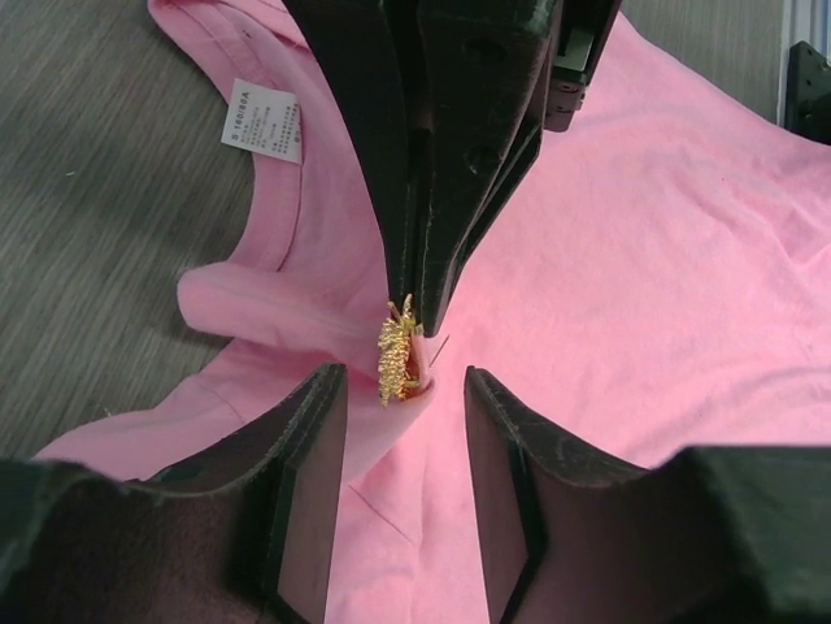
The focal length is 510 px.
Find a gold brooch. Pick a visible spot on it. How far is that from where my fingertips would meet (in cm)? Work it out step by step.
Where the fingertips would meet: pixel (405, 377), depth ≈ 14.9 cm
Gold brooch: pixel (399, 380), depth ≈ 17.1 cm
Forward = object depth − fingertip depth = 17.1 − 14.9 = 2.2 cm
Right of the fingertips ≈ -0.2 cm
Down from the fingertips ≈ 0.4 cm
Distance = √(forward² + right² + down²) = √(2.2² + (-0.2)² + 0.4²) = 2.2 cm
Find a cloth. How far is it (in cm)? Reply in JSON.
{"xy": [644, 293], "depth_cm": 32.9}
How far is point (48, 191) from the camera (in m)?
0.208
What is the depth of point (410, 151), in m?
0.127
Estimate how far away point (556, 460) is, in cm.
7.8
